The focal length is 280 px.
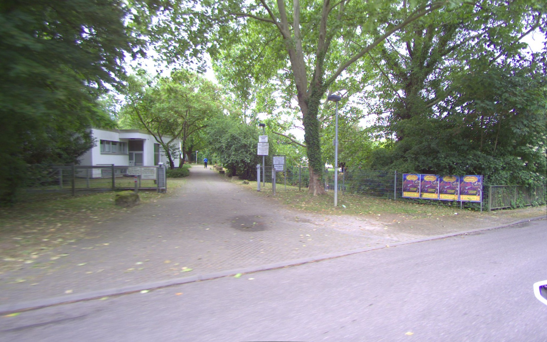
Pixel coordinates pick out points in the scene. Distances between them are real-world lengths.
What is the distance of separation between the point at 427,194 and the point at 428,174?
0.81 m

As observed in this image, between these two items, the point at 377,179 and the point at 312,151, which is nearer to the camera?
the point at 312,151

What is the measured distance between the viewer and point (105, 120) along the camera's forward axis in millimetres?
13294

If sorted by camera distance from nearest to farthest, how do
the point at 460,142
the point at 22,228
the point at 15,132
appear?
the point at 22,228 < the point at 15,132 < the point at 460,142

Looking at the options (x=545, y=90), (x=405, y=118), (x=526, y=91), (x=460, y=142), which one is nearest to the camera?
(x=526, y=91)

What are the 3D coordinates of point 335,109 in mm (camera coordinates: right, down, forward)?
(2228, -2293, 10473)

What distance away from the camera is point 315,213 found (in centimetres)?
914

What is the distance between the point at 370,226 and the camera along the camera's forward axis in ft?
25.1

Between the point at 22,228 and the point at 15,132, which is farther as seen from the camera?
the point at 15,132

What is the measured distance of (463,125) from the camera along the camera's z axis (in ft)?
40.9

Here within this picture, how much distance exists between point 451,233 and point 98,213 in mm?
9775

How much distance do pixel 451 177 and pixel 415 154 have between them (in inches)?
74.9

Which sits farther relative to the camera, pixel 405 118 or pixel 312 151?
pixel 405 118

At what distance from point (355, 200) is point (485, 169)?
5067mm

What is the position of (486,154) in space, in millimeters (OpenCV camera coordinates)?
(8003, -674, 10640)

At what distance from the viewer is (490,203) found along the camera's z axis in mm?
11197

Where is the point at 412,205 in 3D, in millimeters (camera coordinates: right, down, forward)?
(5343, 1234, 10972)

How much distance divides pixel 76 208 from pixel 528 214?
49.5 ft

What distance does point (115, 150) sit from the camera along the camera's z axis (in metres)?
26.2

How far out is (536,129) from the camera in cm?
1105

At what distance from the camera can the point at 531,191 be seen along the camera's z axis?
42.4 feet

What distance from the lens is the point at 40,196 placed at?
34.1 ft

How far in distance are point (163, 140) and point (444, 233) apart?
95.9 ft
